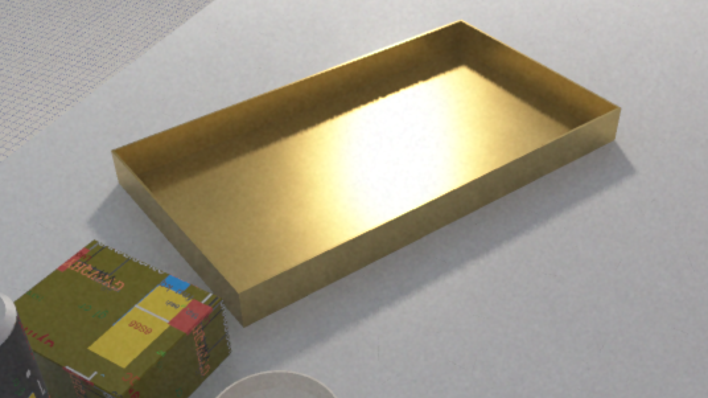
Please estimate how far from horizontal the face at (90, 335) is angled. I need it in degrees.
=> 0
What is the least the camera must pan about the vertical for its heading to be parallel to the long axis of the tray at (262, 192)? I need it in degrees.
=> 55
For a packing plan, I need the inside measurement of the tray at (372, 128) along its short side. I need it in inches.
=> 8
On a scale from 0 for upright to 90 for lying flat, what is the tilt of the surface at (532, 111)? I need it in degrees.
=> 90
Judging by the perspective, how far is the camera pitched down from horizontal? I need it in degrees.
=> 38
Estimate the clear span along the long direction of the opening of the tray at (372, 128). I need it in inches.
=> 15
